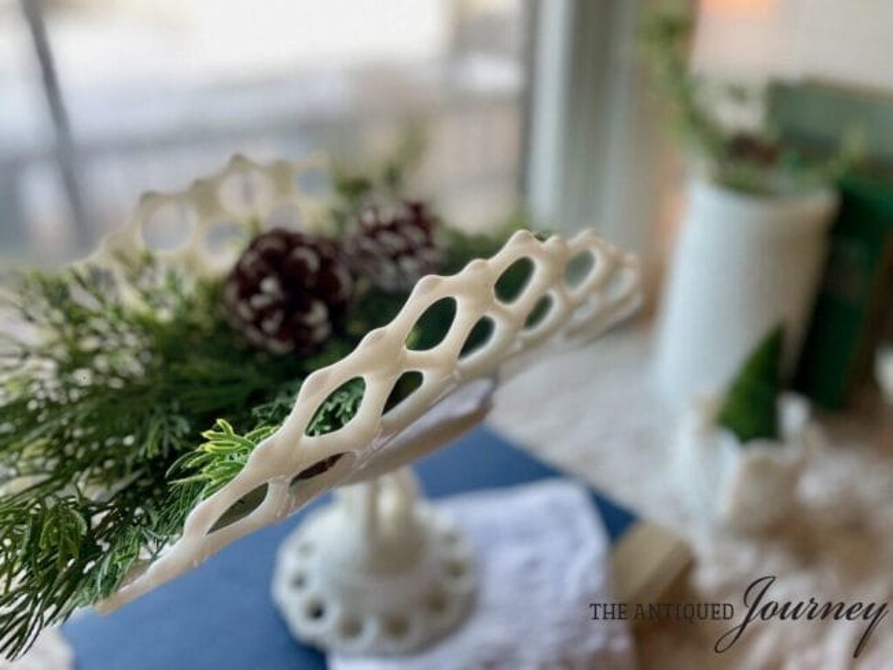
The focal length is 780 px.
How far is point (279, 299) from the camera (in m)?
0.405
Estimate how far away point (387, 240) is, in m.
0.442
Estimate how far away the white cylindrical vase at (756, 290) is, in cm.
79.3
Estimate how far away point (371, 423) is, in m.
0.429
